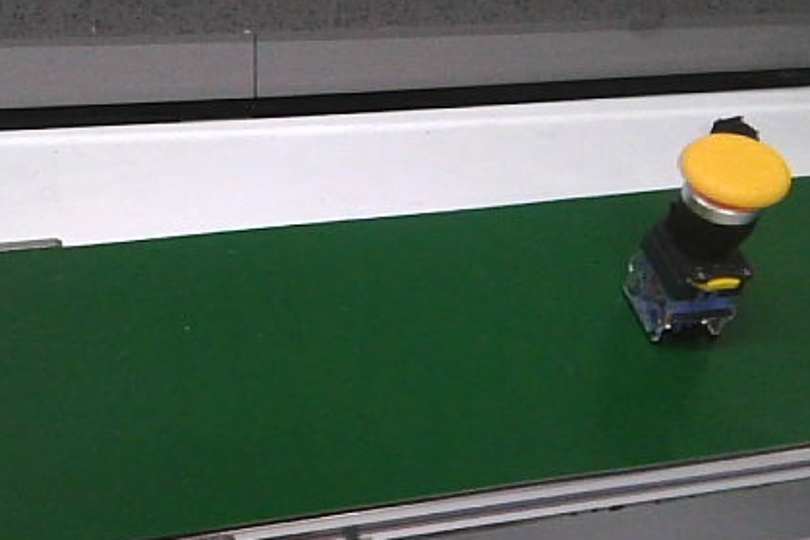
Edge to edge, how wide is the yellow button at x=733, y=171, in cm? 3.6 centimetres
